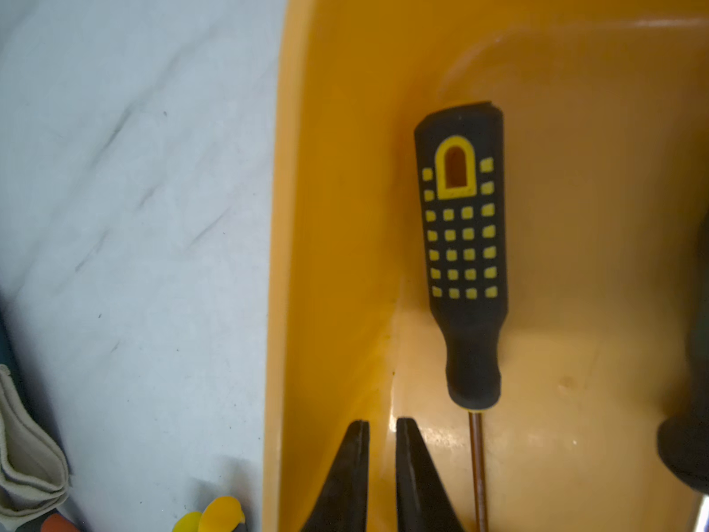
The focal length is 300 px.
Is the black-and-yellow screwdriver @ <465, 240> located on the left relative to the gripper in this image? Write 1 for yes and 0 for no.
0
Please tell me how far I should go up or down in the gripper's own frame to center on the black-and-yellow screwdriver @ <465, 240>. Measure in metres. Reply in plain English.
Around 0.055 m up, I think.
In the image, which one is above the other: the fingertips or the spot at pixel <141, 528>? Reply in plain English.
In the image, the fingertips are above the spot at pixel <141, 528>.
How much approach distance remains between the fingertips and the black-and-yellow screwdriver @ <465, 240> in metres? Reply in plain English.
0.018 m more.
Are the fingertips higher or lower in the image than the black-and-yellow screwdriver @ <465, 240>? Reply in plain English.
In the image, the fingertips appear lower than the black-and-yellow screwdriver @ <465, 240>.
